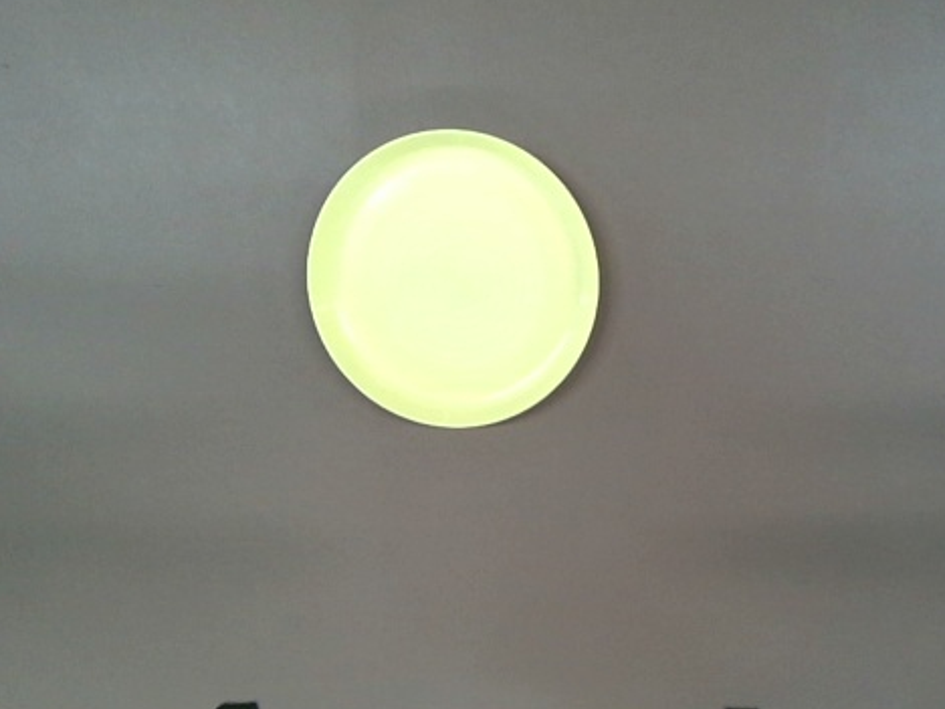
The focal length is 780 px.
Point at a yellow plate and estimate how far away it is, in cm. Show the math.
Location: (451, 247)
Endpoints: (453, 130), (453, 427)
Span in the image = 427 - 130 = 297 px
Actual span ~ 18.5 cm
Distance = focal length * actual span / span in the image = 780 * 18.5 / 297 = 48.6 cm
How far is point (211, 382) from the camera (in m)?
0.529
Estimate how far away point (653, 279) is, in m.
0.499
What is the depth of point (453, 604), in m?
0.560
